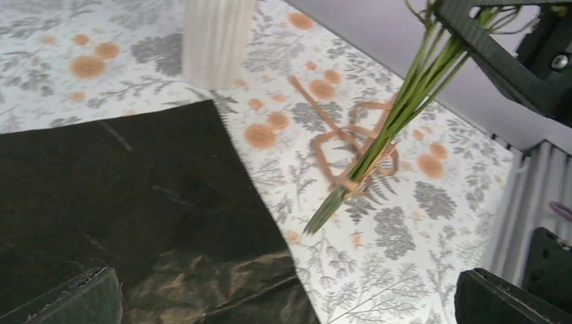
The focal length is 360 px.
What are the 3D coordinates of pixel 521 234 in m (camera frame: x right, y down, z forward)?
(0.324, 0.100, 0.494)

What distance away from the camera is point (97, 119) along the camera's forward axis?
414mm

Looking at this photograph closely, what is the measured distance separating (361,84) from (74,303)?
0.56m

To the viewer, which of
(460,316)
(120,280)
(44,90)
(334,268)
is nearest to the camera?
(460,316)

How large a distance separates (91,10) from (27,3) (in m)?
0.08

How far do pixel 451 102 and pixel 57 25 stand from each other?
0.66 m

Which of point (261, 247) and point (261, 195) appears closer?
point (261, 247)

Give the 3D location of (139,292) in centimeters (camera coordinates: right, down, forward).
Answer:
(-13.1, 11.6, 32.0)

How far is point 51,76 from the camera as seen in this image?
0.43 m

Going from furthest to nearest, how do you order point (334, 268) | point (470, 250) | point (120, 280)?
1. point (470, 250)
2. point (334, 268)
3. point (120, 280)

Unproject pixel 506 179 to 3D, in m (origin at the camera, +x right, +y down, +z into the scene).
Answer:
(0.338, 0.027, 0.551)

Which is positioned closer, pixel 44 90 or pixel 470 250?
pixel 44 90

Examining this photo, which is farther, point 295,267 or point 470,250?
point 470,250

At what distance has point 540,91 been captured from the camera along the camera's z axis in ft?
0.59

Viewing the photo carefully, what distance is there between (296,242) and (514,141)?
19.95 inches

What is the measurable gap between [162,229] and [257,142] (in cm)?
16.4

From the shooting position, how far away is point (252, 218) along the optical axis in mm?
380

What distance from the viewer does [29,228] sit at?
12.87 inches

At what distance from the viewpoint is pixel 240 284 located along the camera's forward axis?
0.35 m

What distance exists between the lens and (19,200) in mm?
338

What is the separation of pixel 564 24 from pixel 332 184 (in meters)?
0.30

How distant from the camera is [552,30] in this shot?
186mm

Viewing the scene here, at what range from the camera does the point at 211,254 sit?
35.3cm
